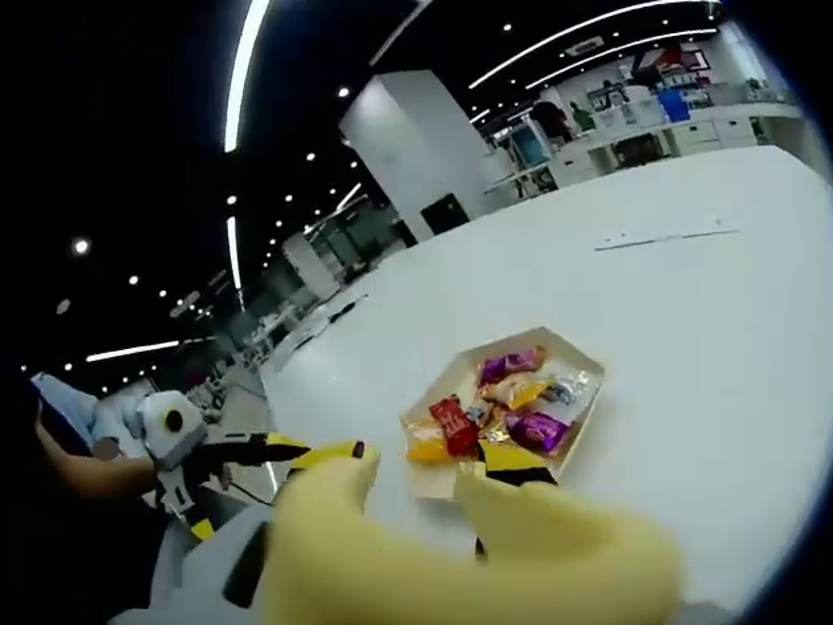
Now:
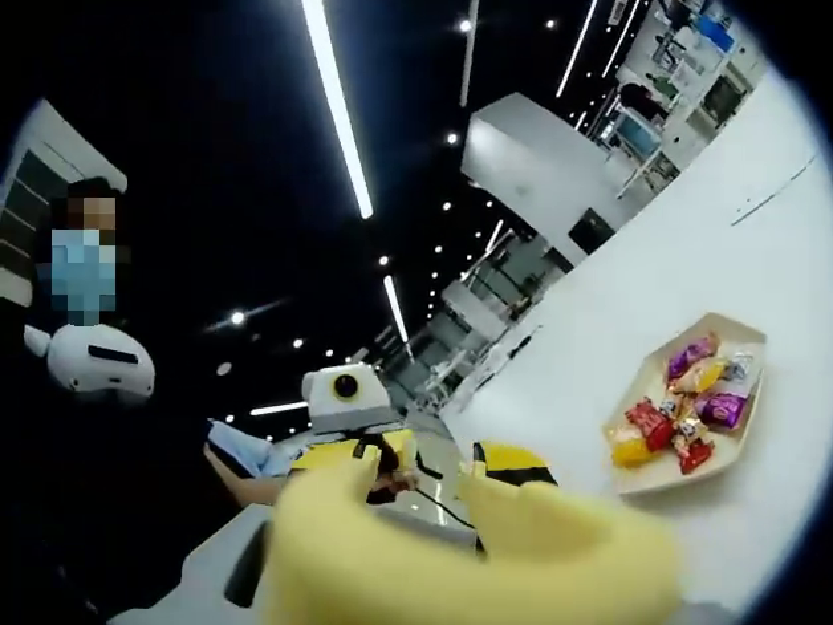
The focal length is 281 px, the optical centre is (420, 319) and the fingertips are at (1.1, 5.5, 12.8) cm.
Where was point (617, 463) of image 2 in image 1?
[414, 461]
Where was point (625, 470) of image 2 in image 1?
[421, 470]
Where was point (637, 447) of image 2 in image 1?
[437, 448]
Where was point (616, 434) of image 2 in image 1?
[415, 429]
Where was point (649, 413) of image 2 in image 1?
[454, 414]
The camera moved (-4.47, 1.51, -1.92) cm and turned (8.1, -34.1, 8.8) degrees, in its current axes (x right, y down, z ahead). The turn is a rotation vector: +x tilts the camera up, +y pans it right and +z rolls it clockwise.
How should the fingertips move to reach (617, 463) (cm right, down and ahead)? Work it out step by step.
Same point in image 1: (414, 461)
Lens distortion: too large to triangulate
Estimated depth ≈ 19.7 cm
Right of the camera ≈ 19.2 cm
Down from the camera ≈ 14.0 cm
Offset = (right, down, depth) - fingertips = (19.2, 14.0, 19.7) - (1.1, 5.5, 12.8) = (18.1, 8.5, 6.9) cm
Between the fingers? no
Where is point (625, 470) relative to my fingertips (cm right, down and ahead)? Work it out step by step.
Same point in image 1: (421, 470)
Lens distortion: too large to triangulate
Estimated depth ≈ 18.9 cm
Right of the camera ≈ 19.9 cm
Down from the camera ≈ 14.6 cm
Offset = (right, down, depth) - fingertips = (19.9, 14.6, 18.9) - (1.1, 5.5, 12.8) = (18.8, 9.1, 6.1) cm
Between the fingers? no
